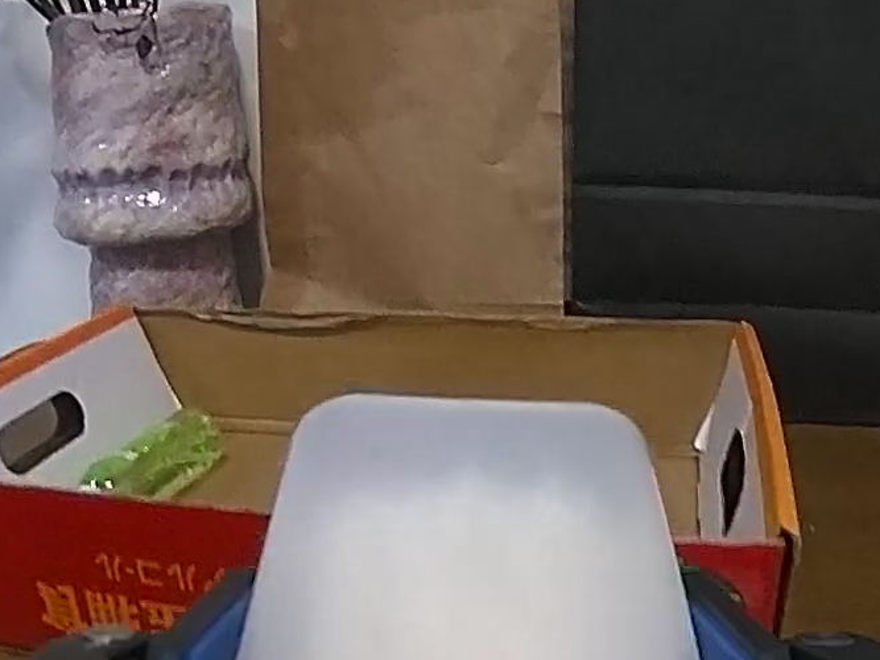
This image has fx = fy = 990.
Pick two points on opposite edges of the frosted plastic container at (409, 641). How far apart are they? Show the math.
Physical size ~ 4.6 cm
Edges: (243, 641), (693, 641)
Size in the image = 693 - 243 = 450 px
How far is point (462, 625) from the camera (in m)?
0.096
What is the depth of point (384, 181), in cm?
59.3
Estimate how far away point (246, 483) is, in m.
0.462
